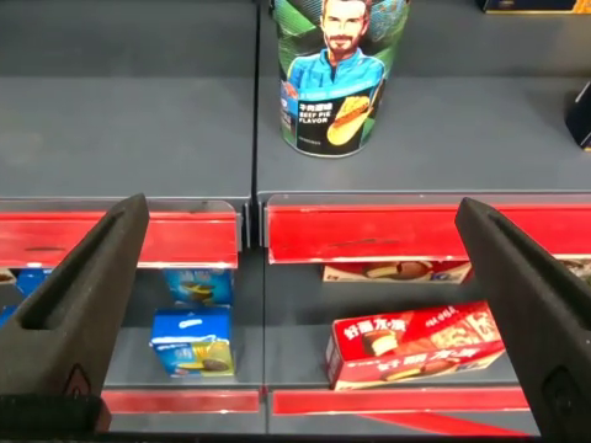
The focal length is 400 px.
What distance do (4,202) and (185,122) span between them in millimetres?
131

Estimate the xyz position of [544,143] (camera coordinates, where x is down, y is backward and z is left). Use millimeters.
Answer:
(-55, -290, -175)

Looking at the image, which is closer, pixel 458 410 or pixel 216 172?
pixel 216 172

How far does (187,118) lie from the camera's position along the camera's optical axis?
0.300 metres

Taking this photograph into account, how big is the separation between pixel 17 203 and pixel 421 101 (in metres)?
0.295

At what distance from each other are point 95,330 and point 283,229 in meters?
0.171

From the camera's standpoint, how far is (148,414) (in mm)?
569

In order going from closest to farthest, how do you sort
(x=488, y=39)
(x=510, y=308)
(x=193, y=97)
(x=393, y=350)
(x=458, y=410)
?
(x=510, y=308) → (x=193, y=97) → (x=488, y=39) → (x=393, y=350) → (x=458, y=410)

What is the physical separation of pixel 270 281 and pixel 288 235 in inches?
16.19

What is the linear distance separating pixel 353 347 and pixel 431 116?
0.980 feet

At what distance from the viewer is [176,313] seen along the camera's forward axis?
0.484 metres

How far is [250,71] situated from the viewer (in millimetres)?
338

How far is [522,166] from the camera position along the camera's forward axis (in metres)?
0.275

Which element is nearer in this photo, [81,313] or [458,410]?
[81,313]

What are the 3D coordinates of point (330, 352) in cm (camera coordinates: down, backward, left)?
(17.3, -53.4, -4.6)

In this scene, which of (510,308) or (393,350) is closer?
(510,308)

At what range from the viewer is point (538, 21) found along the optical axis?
39.2 cm

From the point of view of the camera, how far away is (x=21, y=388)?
6.6 cm

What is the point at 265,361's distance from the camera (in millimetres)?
578

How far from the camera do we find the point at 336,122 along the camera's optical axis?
0.252 meters

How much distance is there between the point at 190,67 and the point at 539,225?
0.291m

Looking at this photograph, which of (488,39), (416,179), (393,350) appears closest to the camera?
(416,179)

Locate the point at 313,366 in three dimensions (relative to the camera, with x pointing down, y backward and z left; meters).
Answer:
(0.206, -0.577, -0.025)
